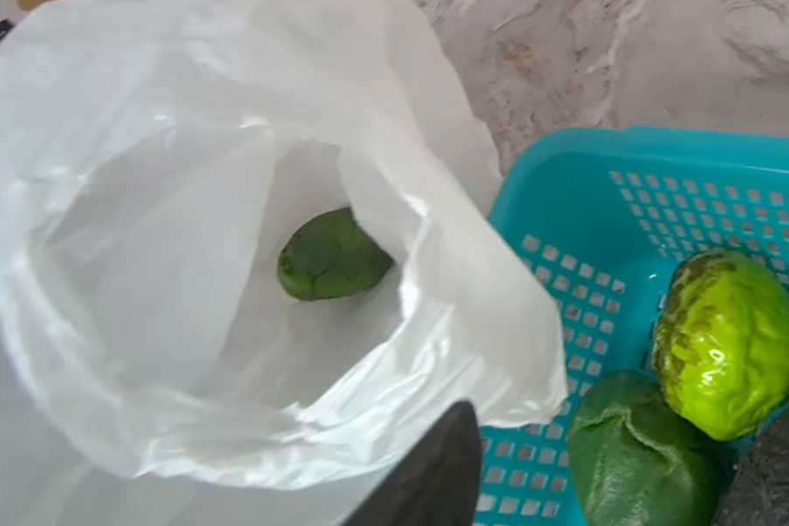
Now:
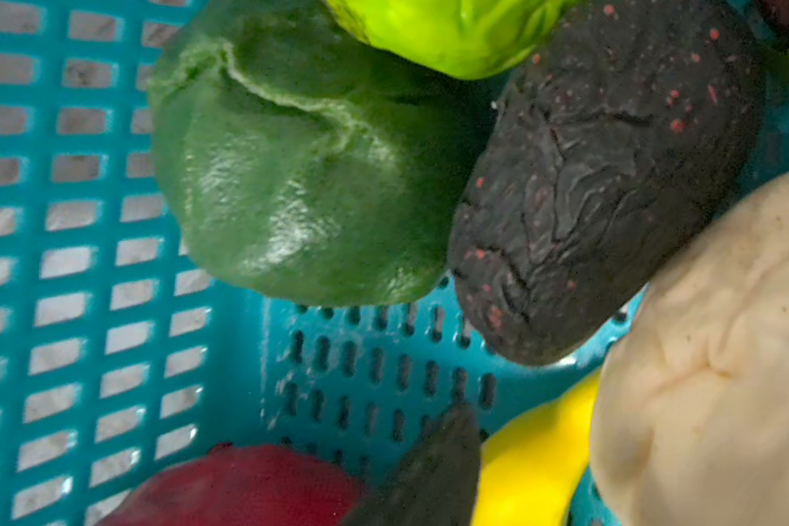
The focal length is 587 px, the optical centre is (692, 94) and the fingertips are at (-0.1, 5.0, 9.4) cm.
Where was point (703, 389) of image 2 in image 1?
out of view
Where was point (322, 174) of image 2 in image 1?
[659, 486]
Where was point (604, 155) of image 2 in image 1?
out of view
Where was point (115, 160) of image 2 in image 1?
[537, 452]
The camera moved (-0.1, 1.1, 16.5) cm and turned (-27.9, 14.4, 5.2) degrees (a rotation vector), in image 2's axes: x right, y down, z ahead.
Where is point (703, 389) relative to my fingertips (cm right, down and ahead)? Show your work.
Match in image 1: out of view, so can't triangulate
Estimated depth ≈ 10.2 cm
Right of the camera ≈ 0.2 cm
Down from the camera ≈ 4.8 cm
Offset = (right, down, depth) − fingertips = (0.2, 4.8, 10.2) − (-0.1, 5.0, 9.4) = (0.3, -0.2, 0.8) cm
Between the fingers? maybe
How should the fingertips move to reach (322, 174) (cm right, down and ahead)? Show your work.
Match in image 1: (659, 486)
Lens distortion: small
With the camera's turn undone = (659, 486) rotated by (27.9, -14.4, -5.2) degrees = (542, 168)
Parallax in x = 542 − 322 = 220 px
Pixels from centre = 542 − 692 = -150 px
Depth = (focal length × move right − pixels from centre × move ahead) / parallax = (587 × (-0.1) − (-150) × 16.5) / 220 = (-58.7 − (-2475)) / 220 = 2416.3 / 220 = 11.0 cm
Right of the camera = (x − centre x) × depth / focal length = (322 − 692) × 11.0 / 587 = -6.9 cm
Down from the camera = (y − centre y) × depth / focal length = (174 − 94) × 11.0 / 587 = 1.5 cm
Offset = (right, down, depth) − fingertips = (-6.9, 1.5, 11.0) − (-0.1, 5.0, 9.4) = (-6.8, -3.5, 1.6) cm
Between the fingers? no
